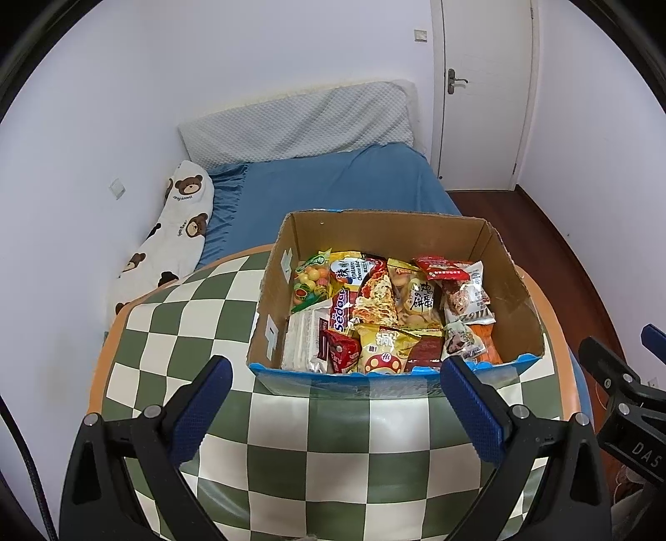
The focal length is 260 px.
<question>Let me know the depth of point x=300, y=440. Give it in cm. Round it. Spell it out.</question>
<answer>Twenty-nine centimetres.</answer>
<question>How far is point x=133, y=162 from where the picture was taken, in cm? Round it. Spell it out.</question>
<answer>Ninety-five centimetres.</answer>
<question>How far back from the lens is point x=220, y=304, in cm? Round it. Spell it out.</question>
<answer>Forty-one centimetres.</answer>
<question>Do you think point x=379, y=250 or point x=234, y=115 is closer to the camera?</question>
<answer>Point x=379, y=250.</answer>
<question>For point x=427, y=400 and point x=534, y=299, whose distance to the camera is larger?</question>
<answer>Point x=534, y=299.</answer>
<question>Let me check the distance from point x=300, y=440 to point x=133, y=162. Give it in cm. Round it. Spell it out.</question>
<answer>One hundred fifty-two centimetres.</answer>
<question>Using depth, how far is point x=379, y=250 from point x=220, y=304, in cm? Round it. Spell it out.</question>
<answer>Twenty-nine centimetres.</answer>
